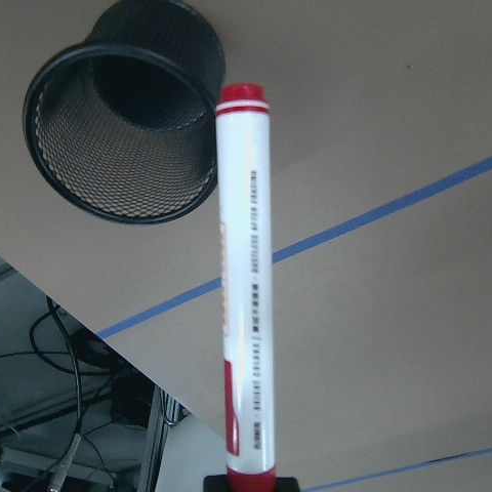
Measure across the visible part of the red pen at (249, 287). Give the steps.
True size ≈ 1.3 cm
Endpoints: (223, 288), (272, 287)
Apparent size = √((272 - 223)² + (288 - 287)²) = 49 px
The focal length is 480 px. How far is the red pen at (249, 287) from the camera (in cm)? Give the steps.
Distance = focal length × true size / apparent size = 480 × 1.3 / 49 = 12.7 cm
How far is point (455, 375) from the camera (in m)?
0.478
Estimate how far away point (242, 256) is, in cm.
12.1
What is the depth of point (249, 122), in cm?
12.0
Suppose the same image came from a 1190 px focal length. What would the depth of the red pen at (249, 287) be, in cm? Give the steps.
Distance = focal length × true size / apparent size = 1190 × 1.3 / 49 = 31.6 cm
